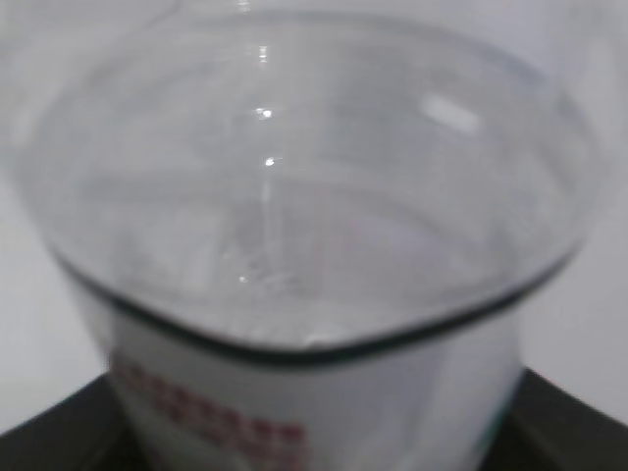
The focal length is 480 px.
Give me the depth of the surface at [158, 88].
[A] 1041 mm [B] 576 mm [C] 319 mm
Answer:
[C] 319 mm
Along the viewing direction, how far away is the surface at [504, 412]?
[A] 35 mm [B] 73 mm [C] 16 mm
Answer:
[B] 73 mm
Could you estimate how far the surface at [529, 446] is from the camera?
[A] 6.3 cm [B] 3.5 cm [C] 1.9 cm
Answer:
[A] 6.3 cm
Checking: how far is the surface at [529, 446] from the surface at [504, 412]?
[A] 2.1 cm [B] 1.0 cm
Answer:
[B] 1.0 cm
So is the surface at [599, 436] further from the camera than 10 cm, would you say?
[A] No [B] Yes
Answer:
[A] No
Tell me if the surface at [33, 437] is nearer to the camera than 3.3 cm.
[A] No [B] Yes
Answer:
[A] No
